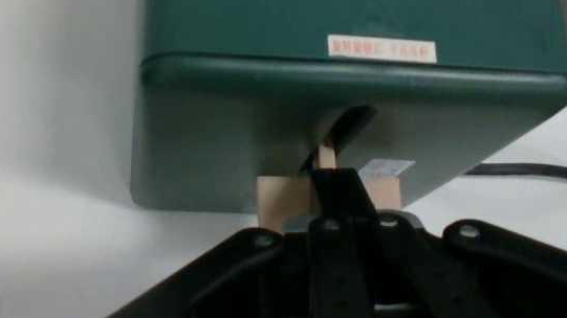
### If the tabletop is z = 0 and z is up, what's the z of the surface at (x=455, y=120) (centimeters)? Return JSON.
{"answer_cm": 15.1}

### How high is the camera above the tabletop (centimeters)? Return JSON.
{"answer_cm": 32.5}

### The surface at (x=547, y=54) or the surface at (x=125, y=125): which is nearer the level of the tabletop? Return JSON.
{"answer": "surface at (x=125, y=125)"}

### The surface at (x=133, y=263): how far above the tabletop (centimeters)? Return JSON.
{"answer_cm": 0.0}

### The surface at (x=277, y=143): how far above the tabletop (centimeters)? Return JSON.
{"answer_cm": 12.3}

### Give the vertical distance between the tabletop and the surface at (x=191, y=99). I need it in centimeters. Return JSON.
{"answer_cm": 15.8}

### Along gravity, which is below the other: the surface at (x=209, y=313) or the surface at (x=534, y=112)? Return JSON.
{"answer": "surface at (x=534, y=112)"}

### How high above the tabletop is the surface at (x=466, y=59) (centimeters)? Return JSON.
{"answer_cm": 17.2}

